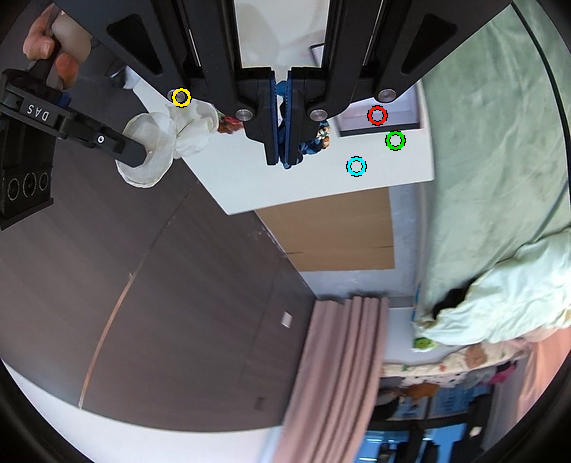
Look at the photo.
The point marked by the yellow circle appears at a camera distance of 6.4 cm.
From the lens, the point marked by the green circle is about 28.2 cm away.
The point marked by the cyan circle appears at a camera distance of 33.8 cm.
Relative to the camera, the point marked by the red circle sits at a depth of 23.7 cm.
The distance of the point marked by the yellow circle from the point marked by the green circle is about 30.4 cm.
